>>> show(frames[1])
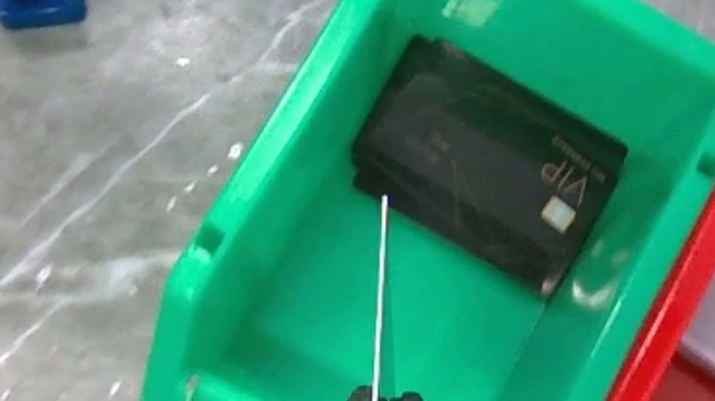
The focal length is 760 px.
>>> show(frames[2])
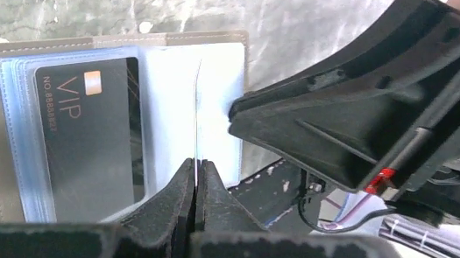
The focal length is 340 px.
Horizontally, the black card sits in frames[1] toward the right.
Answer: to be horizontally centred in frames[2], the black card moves right.
